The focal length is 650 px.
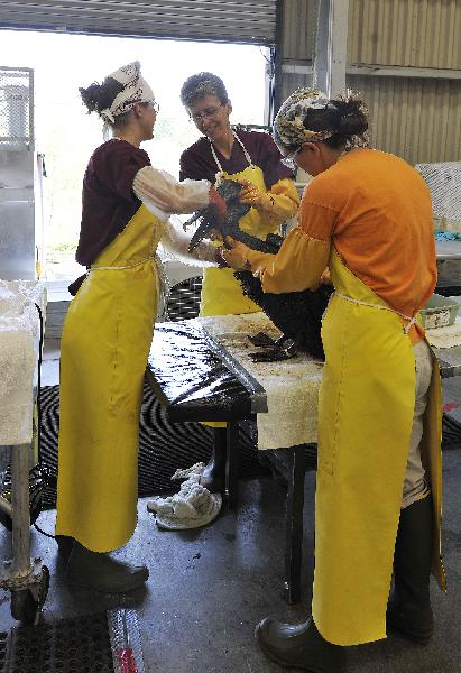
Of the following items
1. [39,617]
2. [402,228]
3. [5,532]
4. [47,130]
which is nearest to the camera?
[402,228]

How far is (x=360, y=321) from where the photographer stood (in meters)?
1.74

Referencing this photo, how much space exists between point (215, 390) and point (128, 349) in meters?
0.35

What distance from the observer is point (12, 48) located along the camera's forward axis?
16.5 ft

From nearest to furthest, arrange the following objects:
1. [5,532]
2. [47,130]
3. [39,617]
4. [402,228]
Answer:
[402,228]
[39,617]
[5,532]
[47,130]

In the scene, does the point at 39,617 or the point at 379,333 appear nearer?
the point at 379,333

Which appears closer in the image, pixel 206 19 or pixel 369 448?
pixel 369 448

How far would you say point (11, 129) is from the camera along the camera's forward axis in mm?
4477

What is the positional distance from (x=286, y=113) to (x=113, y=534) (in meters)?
1.48

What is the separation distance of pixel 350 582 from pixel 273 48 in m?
4.88

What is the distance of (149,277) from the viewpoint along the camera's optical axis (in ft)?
7.18

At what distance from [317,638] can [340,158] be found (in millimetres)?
1399

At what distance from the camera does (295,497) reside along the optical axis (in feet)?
7.23

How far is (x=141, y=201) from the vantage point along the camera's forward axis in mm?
2012

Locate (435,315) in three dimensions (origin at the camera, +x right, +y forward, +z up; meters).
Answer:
(0.79, 2.49, 0.08)

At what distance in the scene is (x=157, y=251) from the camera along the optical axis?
2.29m

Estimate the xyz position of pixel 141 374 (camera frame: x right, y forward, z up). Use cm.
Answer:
(-30, 220, -13)

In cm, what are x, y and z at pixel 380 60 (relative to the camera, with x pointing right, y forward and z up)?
(136, 589, 251)

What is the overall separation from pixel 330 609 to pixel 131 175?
1389 mm

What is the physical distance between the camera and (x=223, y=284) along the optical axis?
2926 mm

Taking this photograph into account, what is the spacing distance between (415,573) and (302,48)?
4.77 meters

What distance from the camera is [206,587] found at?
2.35 m

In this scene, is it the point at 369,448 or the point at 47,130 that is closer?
the point at 369,448
